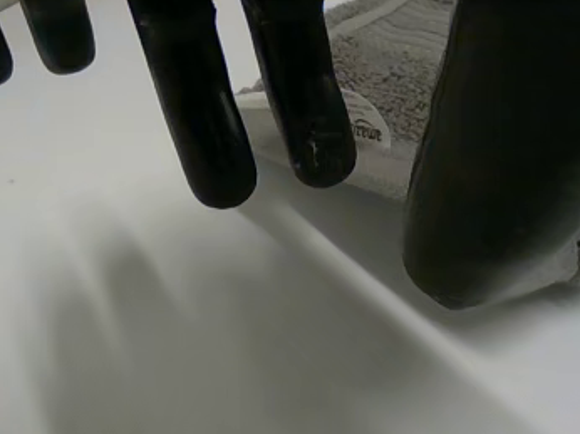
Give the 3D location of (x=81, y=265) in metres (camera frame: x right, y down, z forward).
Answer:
(-0.074, 0.017, 0.229)

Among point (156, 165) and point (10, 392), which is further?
point (156, 165)

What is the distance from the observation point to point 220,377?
0.176m

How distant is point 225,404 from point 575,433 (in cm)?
8.4

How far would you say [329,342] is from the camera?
176 millimetres

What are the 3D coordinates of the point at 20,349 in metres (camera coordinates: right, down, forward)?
(-0.086, 0.042, 0.205)

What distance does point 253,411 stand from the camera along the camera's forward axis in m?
0.166

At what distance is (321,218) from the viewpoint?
21.3 cm

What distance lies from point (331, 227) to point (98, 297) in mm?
80

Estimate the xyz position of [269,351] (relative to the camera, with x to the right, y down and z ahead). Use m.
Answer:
(-0.006, 0.037, 0.178)

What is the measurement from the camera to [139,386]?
18.1cm

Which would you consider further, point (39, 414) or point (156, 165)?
point (156, 165)

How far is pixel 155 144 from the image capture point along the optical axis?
0.923 feet

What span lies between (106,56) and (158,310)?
236 mm

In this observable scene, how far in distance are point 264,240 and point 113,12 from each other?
0.316 meters

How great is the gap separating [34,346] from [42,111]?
18.4 centimetres

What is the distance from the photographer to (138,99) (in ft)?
1.068

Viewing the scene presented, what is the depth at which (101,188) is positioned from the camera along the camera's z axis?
0.266 meters

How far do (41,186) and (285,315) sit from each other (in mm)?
149

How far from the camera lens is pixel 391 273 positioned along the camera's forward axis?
189 millimetres
